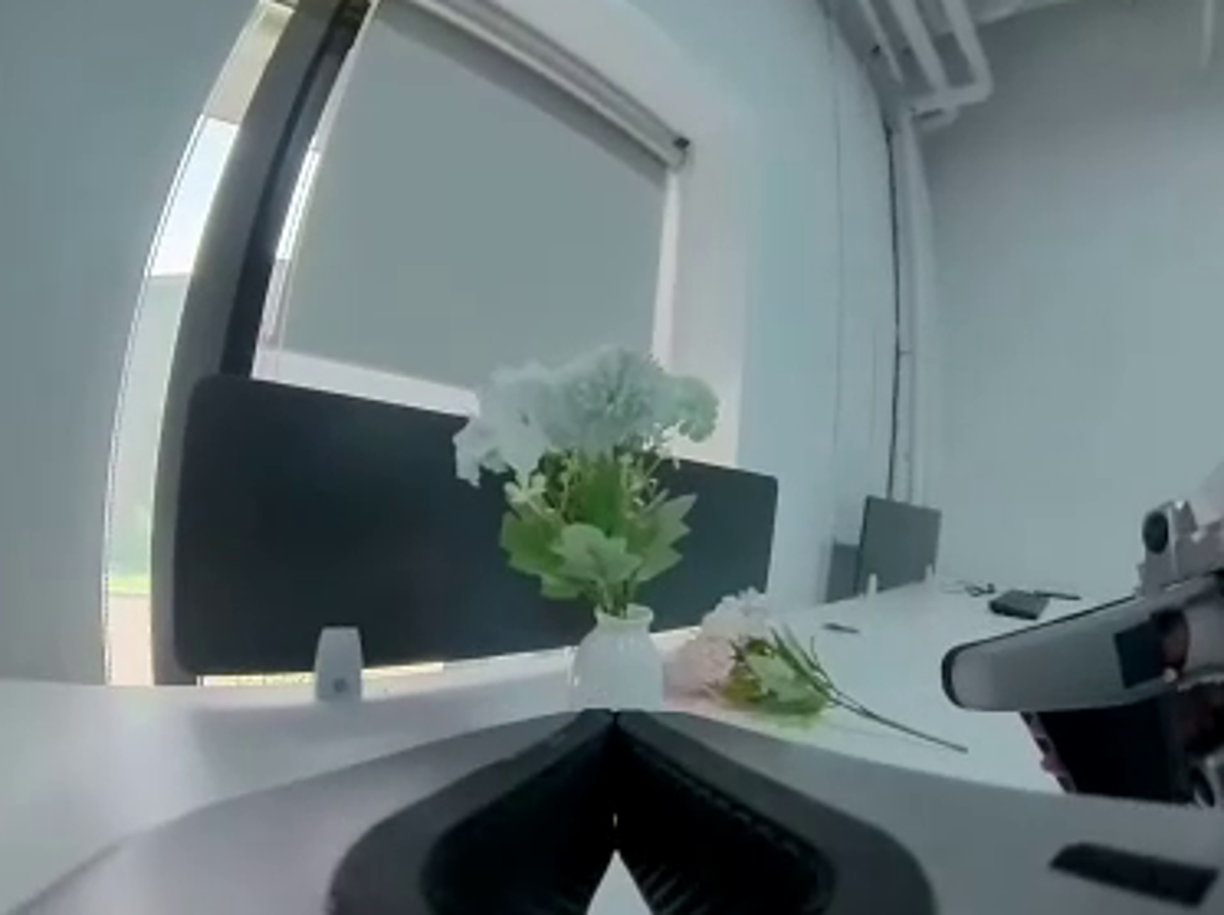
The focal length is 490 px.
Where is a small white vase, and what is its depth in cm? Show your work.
Location: (615, 664)
Endpoints: (575, 659), (664, 659)
Apparent size = 664 - 575 = 89 px
Real size: about 5.6 cm
Distance from the camera = focal length * real size / apparent size = 490 * 5.6 / 89 = 30.8 cm
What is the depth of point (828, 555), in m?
1.205
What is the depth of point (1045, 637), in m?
0.130
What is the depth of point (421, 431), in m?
0.414
